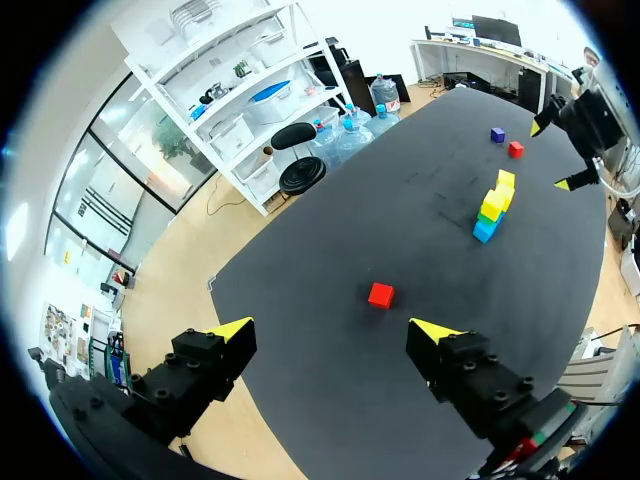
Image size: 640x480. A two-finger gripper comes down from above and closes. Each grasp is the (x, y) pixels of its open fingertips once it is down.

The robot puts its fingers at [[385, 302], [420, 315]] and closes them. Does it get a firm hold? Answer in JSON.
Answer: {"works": false, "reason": "finger_hits_object"}

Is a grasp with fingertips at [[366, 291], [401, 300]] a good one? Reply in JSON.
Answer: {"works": true}

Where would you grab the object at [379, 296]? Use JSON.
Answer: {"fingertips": [[367, 295], [398, 302]]}

